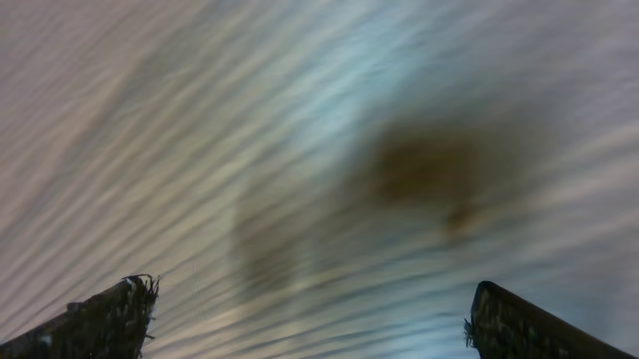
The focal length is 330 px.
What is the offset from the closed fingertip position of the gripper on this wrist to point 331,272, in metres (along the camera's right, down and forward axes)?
(0.007, 0.006, 0.044)

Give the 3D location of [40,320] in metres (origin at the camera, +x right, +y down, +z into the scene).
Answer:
(-0.166, 0.086, 0.193)

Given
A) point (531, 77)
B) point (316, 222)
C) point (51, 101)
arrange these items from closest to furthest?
point (531, 77), point (316, 222), point (51, 101)

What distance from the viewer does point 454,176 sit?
120mm

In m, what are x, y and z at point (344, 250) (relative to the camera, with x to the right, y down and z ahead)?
(0.012, 0.030, 0.136)

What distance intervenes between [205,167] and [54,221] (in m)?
0.103

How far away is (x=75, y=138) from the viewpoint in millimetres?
163

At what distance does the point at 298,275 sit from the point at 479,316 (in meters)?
0.075

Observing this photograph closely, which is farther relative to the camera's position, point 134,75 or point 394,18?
point 134,75

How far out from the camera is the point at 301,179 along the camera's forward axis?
135 mm

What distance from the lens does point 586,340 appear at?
0.062m

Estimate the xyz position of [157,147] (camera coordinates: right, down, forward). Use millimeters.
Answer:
(-75, -14, 151)

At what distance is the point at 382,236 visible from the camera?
0.131 metres

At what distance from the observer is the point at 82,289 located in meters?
0.180

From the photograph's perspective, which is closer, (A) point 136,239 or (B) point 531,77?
(B) point 531,77

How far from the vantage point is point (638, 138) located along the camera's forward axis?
104mm

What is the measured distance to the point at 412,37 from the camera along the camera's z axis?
0.378 ft

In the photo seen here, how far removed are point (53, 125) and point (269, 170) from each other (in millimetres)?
120

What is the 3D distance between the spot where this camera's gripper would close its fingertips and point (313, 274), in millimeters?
47

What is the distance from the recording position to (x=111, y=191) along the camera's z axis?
0.533ft

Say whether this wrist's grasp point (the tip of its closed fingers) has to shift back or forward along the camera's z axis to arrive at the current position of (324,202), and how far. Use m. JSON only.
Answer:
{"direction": "forward", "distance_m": 0.040}

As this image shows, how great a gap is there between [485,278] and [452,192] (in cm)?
3.6

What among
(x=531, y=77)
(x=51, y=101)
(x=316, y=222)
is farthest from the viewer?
(x=51, y=101)

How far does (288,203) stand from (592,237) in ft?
0.367

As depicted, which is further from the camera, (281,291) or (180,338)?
(180,338)

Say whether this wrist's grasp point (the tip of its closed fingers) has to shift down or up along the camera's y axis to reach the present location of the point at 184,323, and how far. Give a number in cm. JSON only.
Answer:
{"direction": "down", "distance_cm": 4.0}
